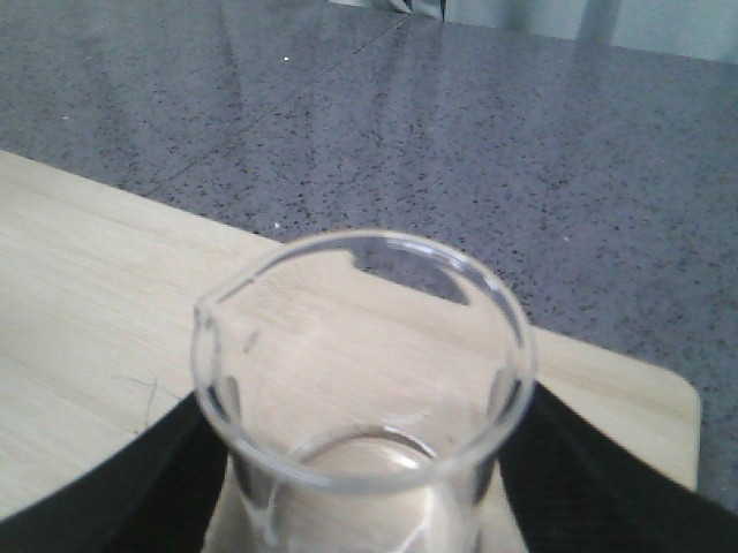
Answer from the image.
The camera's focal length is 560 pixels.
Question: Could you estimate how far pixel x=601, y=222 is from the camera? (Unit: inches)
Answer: 9.5

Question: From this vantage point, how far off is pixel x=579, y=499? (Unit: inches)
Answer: 3.1

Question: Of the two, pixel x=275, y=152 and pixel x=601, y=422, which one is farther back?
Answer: pixel x=275, y=152

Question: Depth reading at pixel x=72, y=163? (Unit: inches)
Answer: 10.8

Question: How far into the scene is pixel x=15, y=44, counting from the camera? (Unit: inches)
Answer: 15.9

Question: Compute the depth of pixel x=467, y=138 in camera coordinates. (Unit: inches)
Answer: 11.9

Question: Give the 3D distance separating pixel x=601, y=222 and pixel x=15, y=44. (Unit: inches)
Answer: 16.2

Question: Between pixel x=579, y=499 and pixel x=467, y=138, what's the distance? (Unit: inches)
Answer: 9.6

